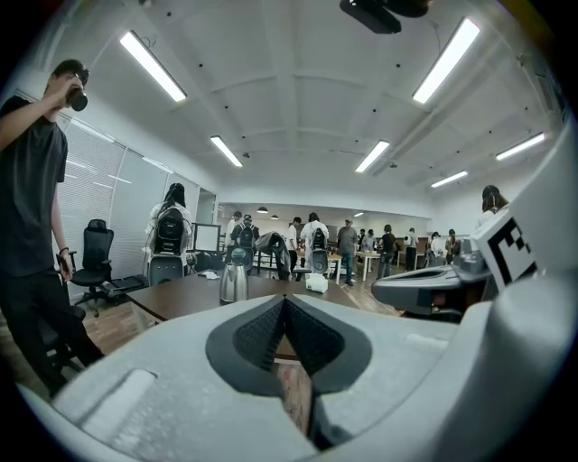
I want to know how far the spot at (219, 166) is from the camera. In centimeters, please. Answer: Somewhere near 409.8 cm.
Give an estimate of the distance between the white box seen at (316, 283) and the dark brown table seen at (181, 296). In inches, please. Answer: It's about 33.5 in.
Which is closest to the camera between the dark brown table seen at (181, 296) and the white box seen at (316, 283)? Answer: The dark brown table, it seems.
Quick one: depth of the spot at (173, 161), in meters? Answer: 2.363 m or so.
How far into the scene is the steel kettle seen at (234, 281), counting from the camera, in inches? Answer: I'd say 25.4 in.
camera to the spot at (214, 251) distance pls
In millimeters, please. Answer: 2022 mm or so.
